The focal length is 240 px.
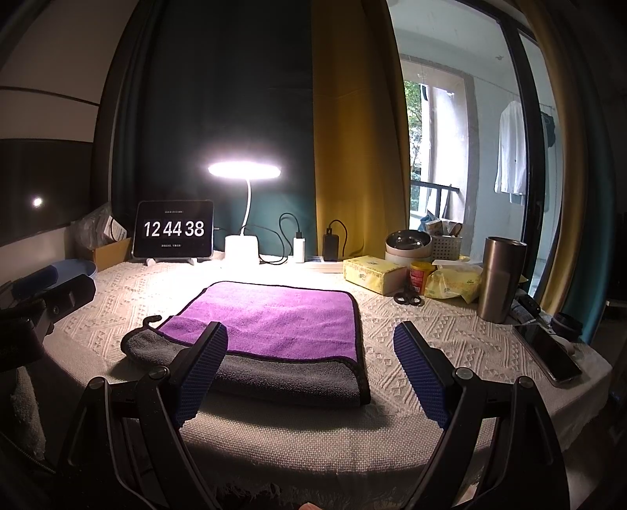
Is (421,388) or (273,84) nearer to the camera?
(421,388)

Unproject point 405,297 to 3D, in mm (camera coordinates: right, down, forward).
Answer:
(196, 85, 465)

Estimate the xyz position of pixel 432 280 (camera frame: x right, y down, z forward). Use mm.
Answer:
(255, 50, 456)

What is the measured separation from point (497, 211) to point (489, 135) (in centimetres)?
76.9

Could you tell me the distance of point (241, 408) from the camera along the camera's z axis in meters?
0.20

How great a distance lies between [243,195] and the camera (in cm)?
66.3

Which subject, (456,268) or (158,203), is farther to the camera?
(158,203)

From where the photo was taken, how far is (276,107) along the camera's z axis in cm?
57.4

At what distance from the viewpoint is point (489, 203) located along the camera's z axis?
1883 mm

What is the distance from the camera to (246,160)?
0.63m

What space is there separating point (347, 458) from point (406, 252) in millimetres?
459

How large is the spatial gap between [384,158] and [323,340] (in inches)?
19.23

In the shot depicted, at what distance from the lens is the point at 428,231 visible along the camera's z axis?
579 millimetres

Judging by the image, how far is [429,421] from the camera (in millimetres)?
175

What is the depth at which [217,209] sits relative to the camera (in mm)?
685

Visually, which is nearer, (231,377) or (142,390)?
(142,390)

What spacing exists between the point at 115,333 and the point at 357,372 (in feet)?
1.15

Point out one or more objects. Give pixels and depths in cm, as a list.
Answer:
- steel tumbler [500, 279]: 32.4 cm
